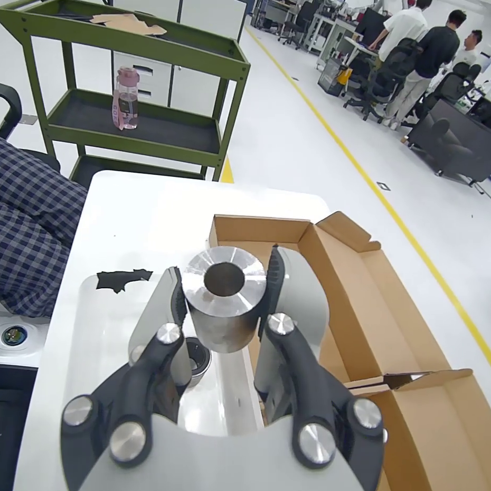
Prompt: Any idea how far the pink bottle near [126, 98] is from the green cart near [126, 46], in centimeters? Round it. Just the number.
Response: 32

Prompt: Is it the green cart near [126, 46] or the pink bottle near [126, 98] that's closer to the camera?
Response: green cart

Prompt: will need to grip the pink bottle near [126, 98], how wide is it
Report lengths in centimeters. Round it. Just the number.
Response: 9

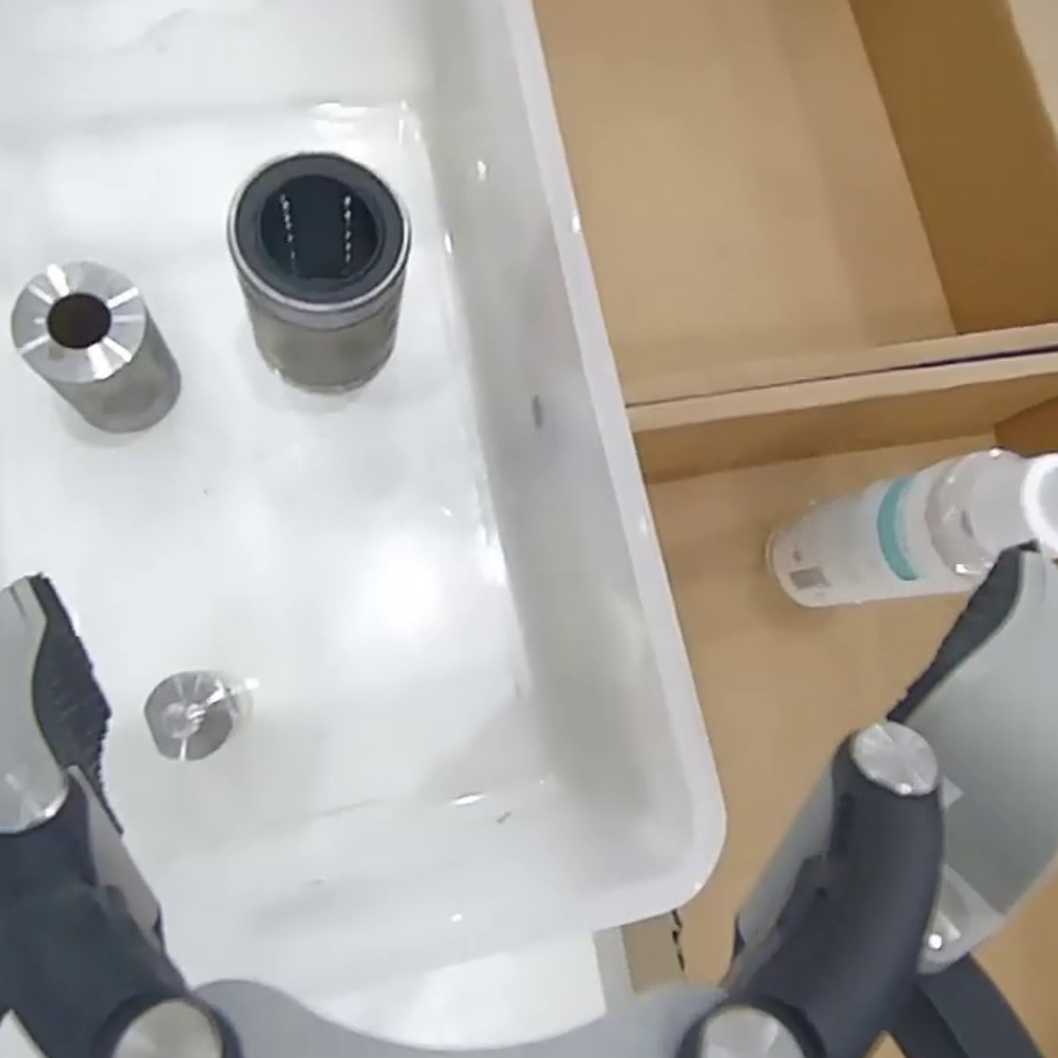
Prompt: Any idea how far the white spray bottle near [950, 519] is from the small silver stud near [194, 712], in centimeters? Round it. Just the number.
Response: 21

